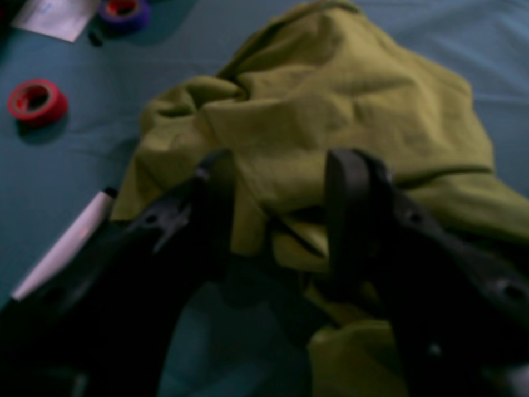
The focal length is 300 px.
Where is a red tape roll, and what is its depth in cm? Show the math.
Location: (36, 101)
Edges: (20, 121), (55, 85)
Size in the image = sqrt((55 - 20)**2 + (121 - 85)**2) = 50 px
Physical size ~ 4.6 cm
Distance = focal length * physical size / size in the image = 300 * 4.6 / 50 = 27.6 cm
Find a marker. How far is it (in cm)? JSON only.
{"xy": [68, 245], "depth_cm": 23.5}
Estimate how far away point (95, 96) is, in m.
0.30
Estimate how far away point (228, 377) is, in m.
0.21
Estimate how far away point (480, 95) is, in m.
0.31
